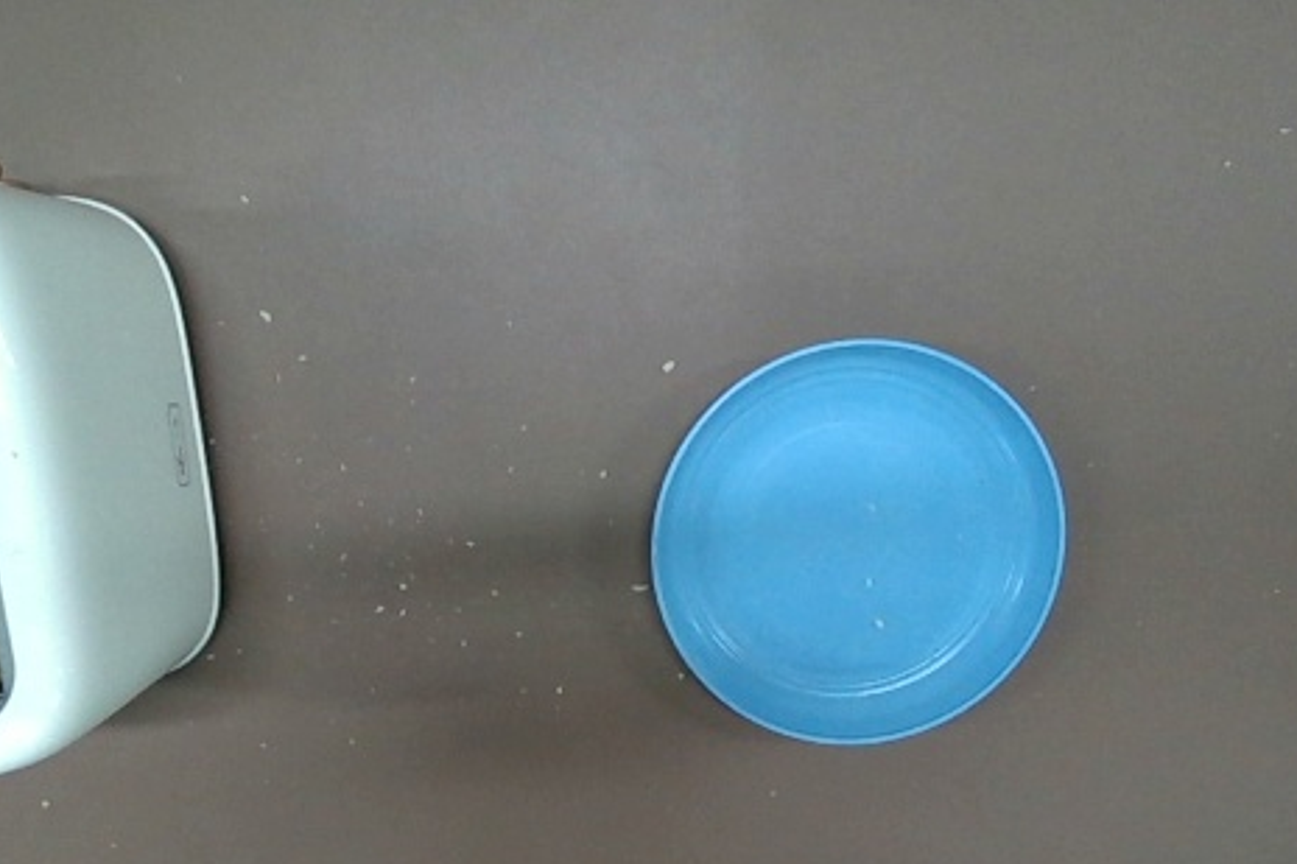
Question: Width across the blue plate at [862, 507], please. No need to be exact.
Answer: 20 centimeters

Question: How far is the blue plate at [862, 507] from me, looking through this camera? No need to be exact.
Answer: 53 centimeters

